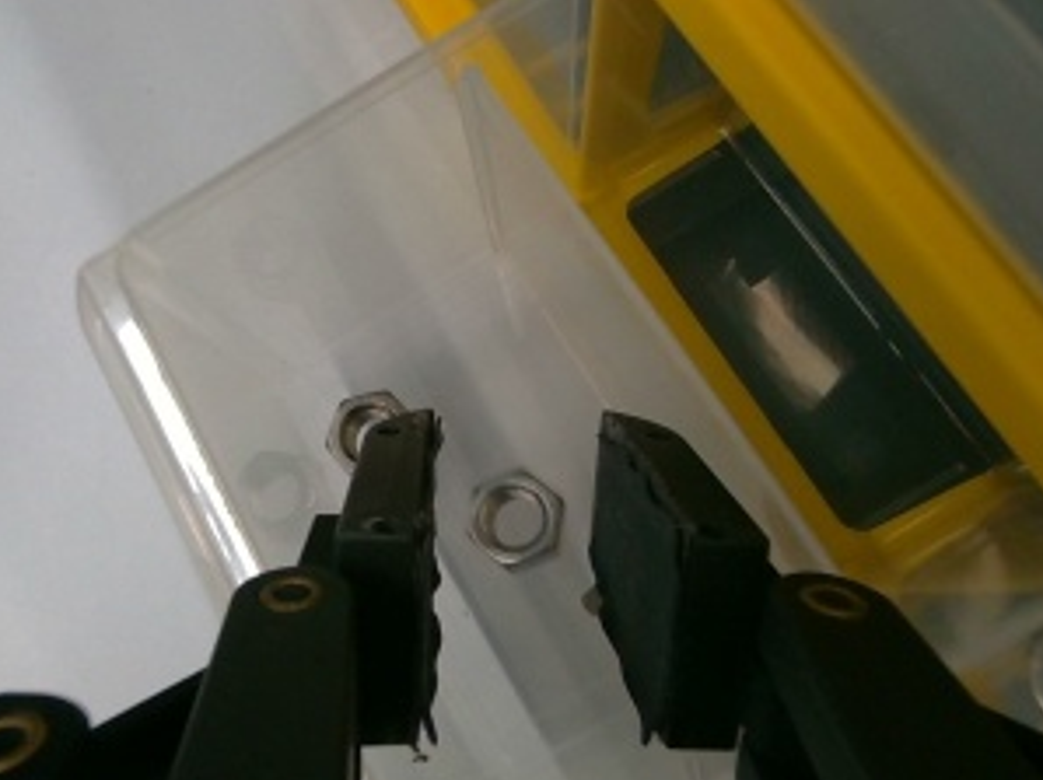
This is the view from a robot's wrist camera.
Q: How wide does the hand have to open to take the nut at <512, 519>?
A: 23 millimetres
